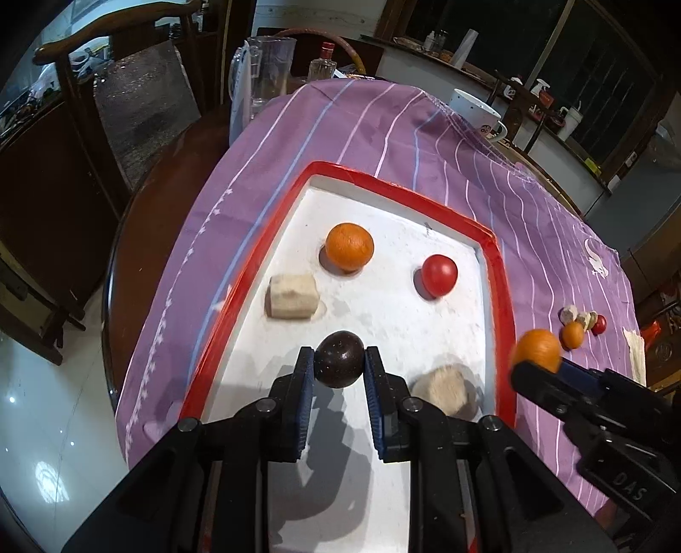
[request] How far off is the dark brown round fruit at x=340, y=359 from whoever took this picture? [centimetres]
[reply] 11.2
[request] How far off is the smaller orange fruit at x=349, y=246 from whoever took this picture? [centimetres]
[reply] 18.0
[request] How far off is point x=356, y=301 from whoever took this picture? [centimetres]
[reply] 19.1
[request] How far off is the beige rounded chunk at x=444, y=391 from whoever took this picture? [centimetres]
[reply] 14.0
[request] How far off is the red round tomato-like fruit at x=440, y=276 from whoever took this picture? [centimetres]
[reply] 19.0
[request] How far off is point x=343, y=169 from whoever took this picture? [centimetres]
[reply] 22.3
